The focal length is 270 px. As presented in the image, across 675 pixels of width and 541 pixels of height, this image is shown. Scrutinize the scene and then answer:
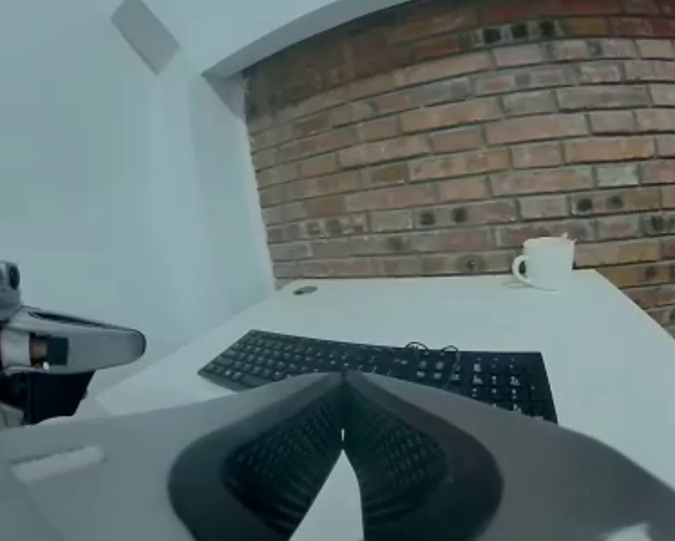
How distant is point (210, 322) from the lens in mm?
772

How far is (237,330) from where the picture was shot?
55.5 centimetres

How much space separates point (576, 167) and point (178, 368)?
2.876ft

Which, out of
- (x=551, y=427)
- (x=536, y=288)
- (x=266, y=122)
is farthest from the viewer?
(x=266, y=122)

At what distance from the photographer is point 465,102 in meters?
0.512

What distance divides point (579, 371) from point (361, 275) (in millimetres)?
561

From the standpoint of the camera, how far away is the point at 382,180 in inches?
25.64

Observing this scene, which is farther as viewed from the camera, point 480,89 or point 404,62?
point 404,62

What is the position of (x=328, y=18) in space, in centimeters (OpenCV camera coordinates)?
(-2.6, -58.5, 49.0)

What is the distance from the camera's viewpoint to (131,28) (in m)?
0.491

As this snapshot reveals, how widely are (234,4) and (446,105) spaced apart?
59.8 centimetres

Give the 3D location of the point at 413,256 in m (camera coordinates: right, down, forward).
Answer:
(0.191, -0.035, 0.672)

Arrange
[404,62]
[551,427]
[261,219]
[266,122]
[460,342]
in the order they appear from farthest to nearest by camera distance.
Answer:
[261,219] → [266,122] → [404,62] → [460,342] → [551,427]

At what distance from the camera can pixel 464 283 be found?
58.4cm

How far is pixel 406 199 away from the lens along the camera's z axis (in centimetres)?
64.1

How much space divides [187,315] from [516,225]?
3.045 ft

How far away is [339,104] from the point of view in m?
0.641

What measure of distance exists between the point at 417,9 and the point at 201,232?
79.5 cm

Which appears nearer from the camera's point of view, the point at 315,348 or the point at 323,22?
the point at 315,348

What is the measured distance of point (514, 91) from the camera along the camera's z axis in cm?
45.7

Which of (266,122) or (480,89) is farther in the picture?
(266,122)

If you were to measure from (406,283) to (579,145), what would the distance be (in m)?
0.510

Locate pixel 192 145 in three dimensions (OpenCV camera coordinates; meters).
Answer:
(-0.393, -0.329, 0.644)
